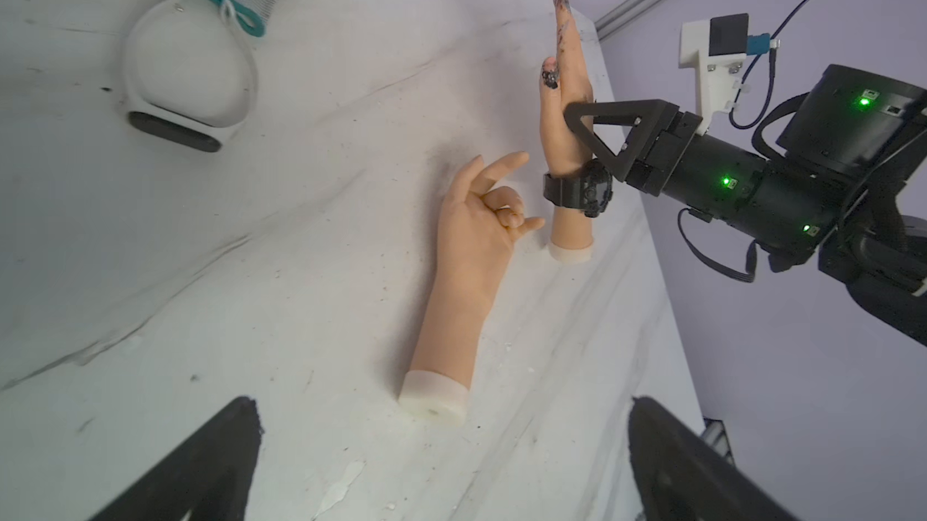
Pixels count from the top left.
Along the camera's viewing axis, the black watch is 37 centimetres out.
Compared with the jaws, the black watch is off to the right.
